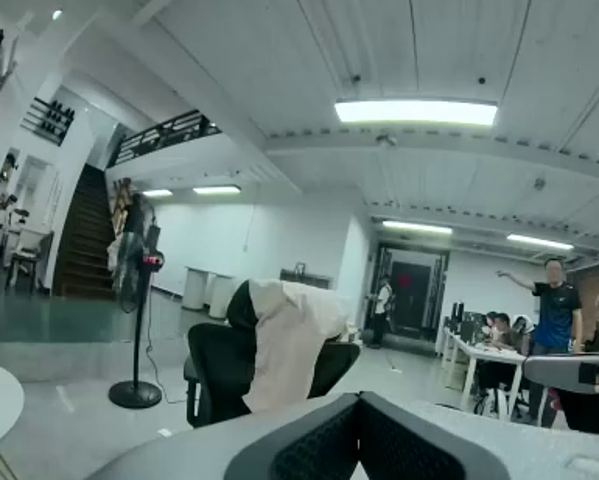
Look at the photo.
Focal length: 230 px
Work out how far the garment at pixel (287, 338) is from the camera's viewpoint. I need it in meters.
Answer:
About 0.488 meters from the camera.
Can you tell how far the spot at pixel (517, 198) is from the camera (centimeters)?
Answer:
The depth is 248.4 centimeters.
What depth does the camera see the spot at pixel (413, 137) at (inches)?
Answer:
The spot at pixel (413, 137) sits about 88.9 inches away.
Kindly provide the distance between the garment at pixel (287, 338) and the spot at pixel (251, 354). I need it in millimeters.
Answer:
Just about 213 millimeters.
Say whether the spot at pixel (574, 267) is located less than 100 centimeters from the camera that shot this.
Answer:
no
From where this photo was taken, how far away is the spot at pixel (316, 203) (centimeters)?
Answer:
Maybe 407.6 centimeters.
